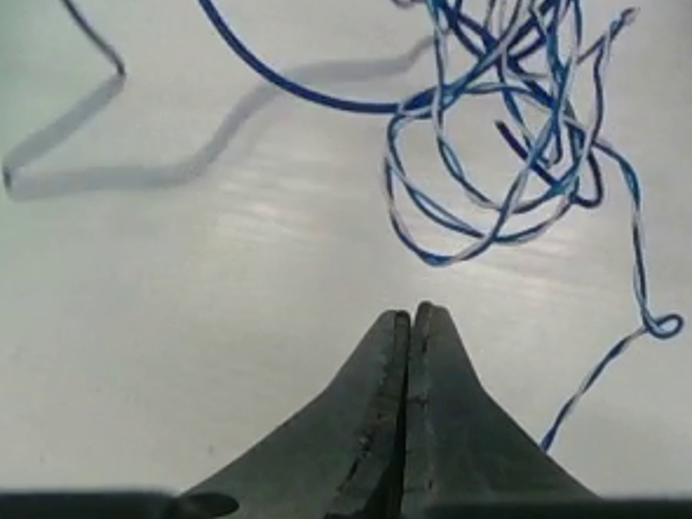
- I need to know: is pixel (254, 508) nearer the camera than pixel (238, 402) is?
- Yes.
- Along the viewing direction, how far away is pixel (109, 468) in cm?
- 29.5 centimeters.
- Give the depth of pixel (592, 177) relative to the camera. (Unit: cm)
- 25.7 centimeters.
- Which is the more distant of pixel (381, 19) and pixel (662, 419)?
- Pixel (381, 19).
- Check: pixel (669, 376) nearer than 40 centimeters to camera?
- Yes.
